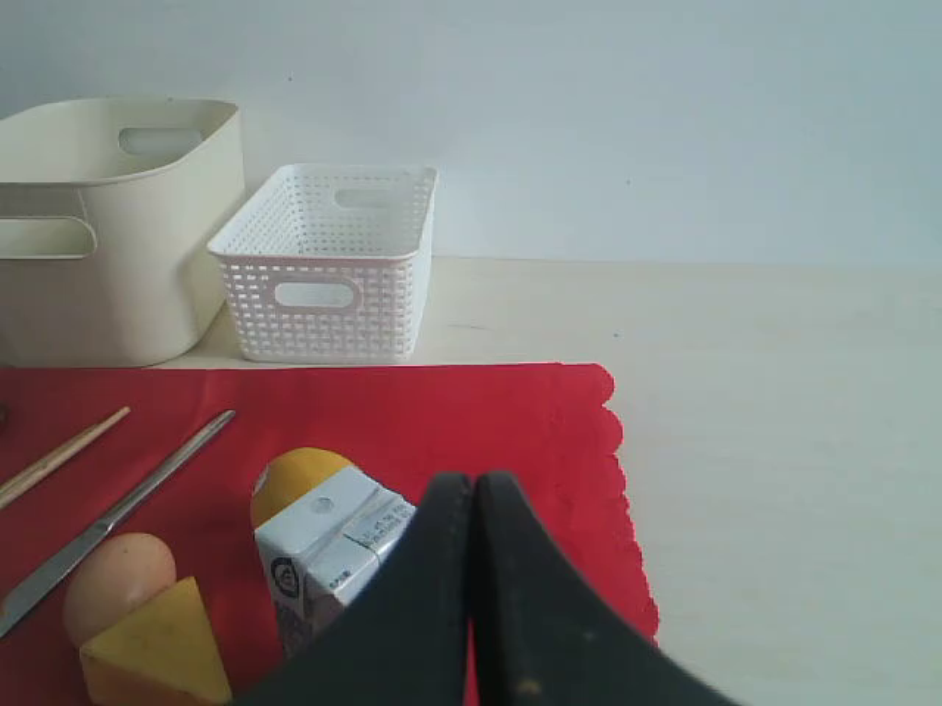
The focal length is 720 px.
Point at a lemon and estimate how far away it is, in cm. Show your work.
Pixel: (299, 469)
Edges: (250, 503), (328, 451)
Size in pixels = sqrt((328 - 250)^2 + (503 - 451)^2) = 94 px
True size: about 4.3 cm
Depth = focal length * true size / size in pixels = 720 * 4.3 / 94 = 32.9 cm
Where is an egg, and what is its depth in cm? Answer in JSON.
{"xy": [133, 567], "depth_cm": 31.6}
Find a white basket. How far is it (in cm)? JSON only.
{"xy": [119, 187], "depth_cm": 45.2}
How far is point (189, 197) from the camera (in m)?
0.50
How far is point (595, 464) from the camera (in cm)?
42.6
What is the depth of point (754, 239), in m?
0.67
